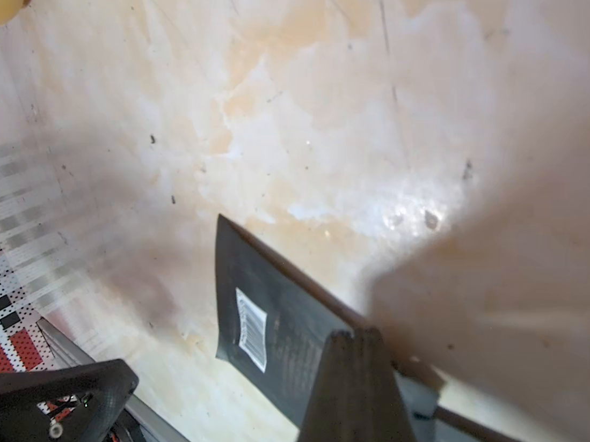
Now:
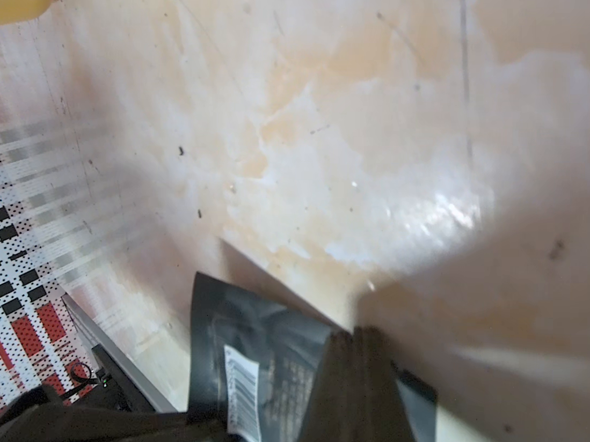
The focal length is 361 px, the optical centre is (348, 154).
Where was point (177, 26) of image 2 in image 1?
[143, 17]
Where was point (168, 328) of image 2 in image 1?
[149, 327]
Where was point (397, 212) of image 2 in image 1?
[344, 162]
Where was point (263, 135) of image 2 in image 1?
[226, 111]
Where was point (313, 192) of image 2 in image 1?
[273, 157]
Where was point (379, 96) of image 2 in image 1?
[320, 58]
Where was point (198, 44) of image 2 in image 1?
[164, 33]
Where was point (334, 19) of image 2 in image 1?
out of view
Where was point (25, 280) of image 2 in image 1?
out of view
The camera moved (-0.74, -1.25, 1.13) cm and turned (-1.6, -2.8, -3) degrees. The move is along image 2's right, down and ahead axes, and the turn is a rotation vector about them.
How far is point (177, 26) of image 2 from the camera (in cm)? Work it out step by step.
Same point in image 1: (143, 17)
Lens distortion: small, but non-square pixels can throw off triangulation
Depth ≈ 11.2 cm
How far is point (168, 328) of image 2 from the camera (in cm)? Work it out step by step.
Same point in image 1: (149, 327)
Lens distortion: small, but non-square pixels can throw off triangulation
Depth ≈ 22.9 cm
